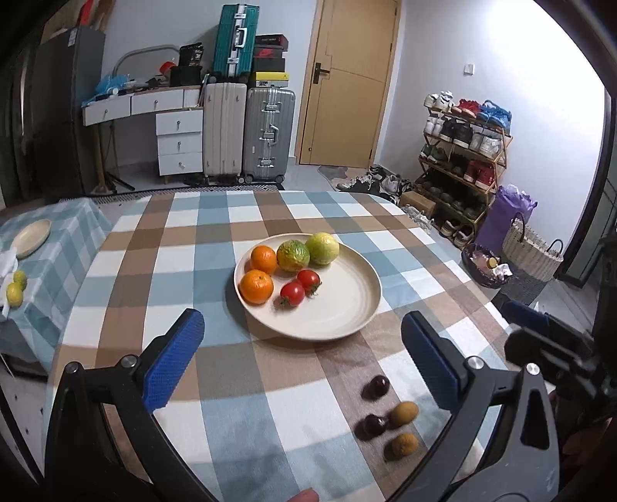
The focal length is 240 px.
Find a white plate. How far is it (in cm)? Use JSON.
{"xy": [348, 297], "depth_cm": 32.1}
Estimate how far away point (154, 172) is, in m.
1.744
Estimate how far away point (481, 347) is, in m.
0.256
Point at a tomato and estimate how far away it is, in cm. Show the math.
Pixel: (309, 279)
Opposite edges: (303, 270), (316, 291)
Size in pixels = sqrt((316 - 303)**2 + (291 - 270)**2) = 25 px
True size ~ 3.3 cm
Distance = focal length * true size / size in pixels = 240 * 3.3 / 25 = 31.7 cm
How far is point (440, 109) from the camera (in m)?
1.325
